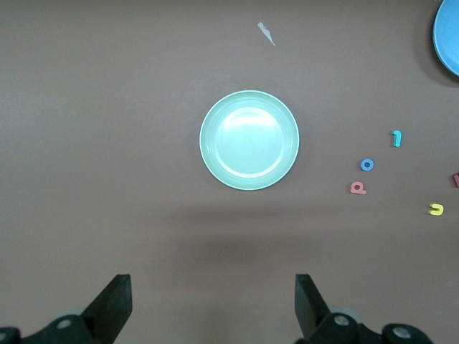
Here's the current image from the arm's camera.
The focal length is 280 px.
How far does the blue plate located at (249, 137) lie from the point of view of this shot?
0.567 metres, roughly.
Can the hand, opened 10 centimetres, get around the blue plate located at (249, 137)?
no
